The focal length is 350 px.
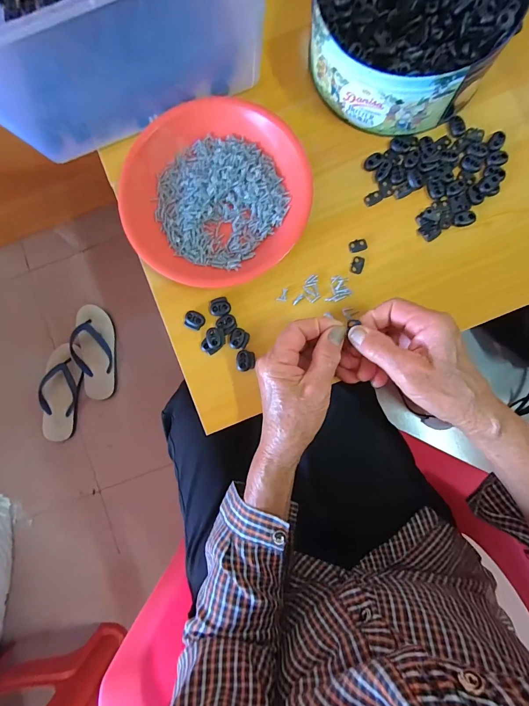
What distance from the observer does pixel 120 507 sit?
0.847 m

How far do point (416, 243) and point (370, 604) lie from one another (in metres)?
0.350

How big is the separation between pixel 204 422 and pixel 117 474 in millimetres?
622

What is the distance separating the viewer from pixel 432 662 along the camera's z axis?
20.1 centimetres

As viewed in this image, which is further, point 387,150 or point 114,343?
point 114,343

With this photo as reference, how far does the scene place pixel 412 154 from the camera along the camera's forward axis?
0.365m

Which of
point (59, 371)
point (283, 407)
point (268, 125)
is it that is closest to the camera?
point (283, 407)

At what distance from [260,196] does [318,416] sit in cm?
23.5

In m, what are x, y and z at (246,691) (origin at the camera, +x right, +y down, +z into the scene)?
(-0.014, 0.266, 0.273)

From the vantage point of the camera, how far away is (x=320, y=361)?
300 millimetres

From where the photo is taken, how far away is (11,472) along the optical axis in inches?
33.36

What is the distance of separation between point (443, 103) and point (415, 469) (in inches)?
16.21

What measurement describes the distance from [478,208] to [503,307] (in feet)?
0.357

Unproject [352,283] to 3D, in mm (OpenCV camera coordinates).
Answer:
(92, -73, 365)

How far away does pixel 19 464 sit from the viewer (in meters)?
0.846

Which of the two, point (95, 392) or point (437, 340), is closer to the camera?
point (437, 340)

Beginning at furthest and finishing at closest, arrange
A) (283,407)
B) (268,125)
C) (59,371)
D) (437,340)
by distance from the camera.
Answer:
(59,371) → (268,125) → (283,407) → (437,340)

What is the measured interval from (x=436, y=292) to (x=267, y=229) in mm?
188

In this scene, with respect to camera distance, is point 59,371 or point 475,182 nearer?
point 475,182

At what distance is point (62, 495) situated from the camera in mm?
838

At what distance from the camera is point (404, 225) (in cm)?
36.7

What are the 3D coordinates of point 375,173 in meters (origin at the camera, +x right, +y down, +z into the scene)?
(0.118, -0.190, 0.368)

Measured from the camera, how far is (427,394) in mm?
266
